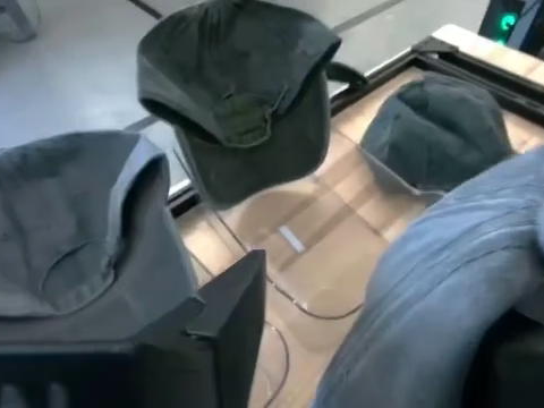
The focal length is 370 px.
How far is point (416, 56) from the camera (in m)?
0.643
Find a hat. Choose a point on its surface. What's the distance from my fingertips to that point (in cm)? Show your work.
Where the fingertips would meet: at (334, 271), depth ≈ 11.0 cm
Hat: at (236, 56), depth ≈ 39.5 cm
Forward = object depth - fingertip depth = 39.5 - 11.0 = 28.5 cm
Right of the fingertips ≈ -8.0 cm
Down from the fingertips ≈ -18.2 cm
Distance = √(forward² + right² + down²) = √(28.5² + (-8.0)² + (-18.2)²) = 34.7 cm
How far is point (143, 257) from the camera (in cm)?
30.3
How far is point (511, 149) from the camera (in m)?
0.443
